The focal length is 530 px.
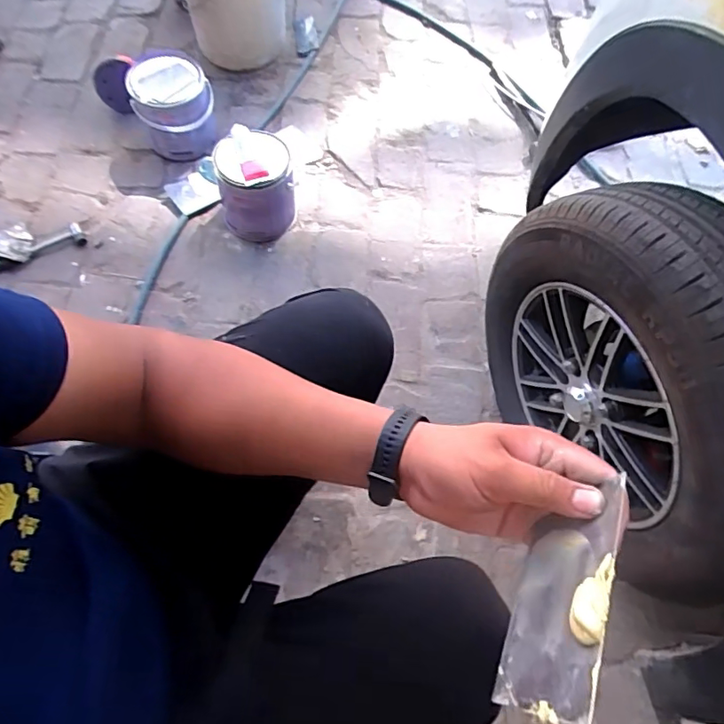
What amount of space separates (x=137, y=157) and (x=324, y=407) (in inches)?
42.59

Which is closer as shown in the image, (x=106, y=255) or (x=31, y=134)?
(x=106, y=255)

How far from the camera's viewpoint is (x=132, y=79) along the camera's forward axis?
3.635 ft

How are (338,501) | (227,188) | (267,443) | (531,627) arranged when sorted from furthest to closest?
(227,188) > (338,501) > (267,443) > (531,627)

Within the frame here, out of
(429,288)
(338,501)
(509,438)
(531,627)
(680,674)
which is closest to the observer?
(531,627)

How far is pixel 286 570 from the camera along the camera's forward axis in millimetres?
876

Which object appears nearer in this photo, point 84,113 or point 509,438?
point 509,438

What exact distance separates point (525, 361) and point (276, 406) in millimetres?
591

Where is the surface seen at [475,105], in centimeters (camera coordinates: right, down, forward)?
(28.7, -65.3, 135.3)

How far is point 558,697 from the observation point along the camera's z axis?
275 millimetres

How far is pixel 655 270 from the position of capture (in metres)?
0.54

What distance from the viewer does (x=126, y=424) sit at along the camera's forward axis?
0.43 metres

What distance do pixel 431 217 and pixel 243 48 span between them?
0.63 metres

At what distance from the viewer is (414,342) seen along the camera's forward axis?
1.09 meters

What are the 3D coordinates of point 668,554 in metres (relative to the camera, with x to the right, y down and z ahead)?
(0.356, 0.224, 0.618)

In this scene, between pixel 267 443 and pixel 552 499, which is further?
pixel 267 443

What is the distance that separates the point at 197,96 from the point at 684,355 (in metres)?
1.08

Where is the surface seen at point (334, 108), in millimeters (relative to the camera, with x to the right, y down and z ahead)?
(-71, -639, 1344)

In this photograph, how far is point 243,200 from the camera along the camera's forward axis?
1048 millimetres

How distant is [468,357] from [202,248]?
0.61 m

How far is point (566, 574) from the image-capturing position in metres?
0.32

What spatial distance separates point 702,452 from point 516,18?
1.45 m

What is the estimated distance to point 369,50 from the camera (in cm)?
145.2
